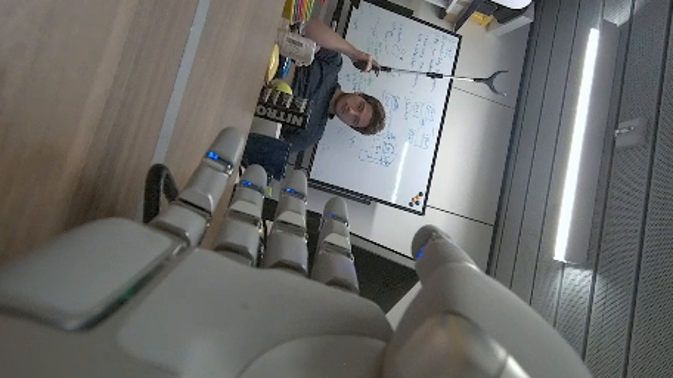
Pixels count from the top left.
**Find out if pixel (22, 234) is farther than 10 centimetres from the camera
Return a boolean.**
True

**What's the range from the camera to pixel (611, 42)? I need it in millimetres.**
1747 millimetres

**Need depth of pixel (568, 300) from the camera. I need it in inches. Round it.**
65 inches

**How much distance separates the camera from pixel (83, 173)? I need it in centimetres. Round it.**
17 centimetres

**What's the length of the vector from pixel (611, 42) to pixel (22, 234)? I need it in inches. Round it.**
96 inches

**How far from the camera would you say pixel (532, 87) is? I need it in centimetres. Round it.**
241 centimetres

